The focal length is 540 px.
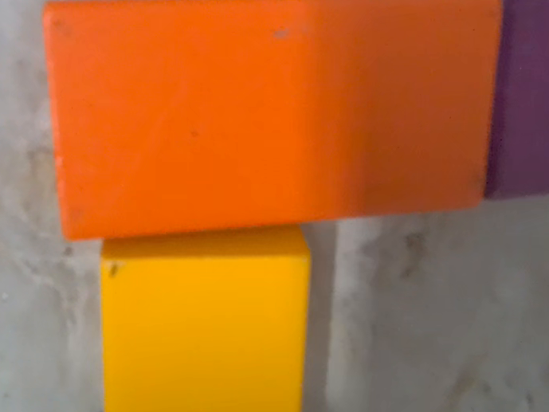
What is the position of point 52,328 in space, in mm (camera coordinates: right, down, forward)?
(-37, 19, 87)

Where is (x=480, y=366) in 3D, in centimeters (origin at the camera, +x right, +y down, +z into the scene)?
(3.9, 2.8, 11.5)

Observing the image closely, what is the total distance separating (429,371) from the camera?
0.112 metres

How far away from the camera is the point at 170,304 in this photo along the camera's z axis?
7.5cm

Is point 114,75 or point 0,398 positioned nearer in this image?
point 114,75

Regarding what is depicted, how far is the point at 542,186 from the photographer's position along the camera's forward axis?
0.086m

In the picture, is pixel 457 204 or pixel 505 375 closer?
pixel 457 204

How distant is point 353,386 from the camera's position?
0.108 metres

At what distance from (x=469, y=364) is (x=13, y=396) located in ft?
0.279

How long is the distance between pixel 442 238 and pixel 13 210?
74mm

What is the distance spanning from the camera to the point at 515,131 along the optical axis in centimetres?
8.1

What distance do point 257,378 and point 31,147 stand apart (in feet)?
0.152

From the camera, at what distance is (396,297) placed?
0.104m

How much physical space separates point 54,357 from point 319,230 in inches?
1.94

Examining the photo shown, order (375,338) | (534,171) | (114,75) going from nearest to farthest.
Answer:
(114,75) < (534,171) < (375,338)

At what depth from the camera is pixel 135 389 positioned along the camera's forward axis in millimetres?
78

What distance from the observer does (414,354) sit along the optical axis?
4.31 inches

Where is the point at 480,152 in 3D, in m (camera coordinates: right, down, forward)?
(0.028, -0.008, 0.080)

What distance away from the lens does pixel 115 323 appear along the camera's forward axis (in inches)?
2.93

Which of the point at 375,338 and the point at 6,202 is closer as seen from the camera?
the point at 6,202

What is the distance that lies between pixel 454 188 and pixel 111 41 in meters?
0.052

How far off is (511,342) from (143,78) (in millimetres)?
88

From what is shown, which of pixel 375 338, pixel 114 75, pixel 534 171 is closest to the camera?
pixel 114 75
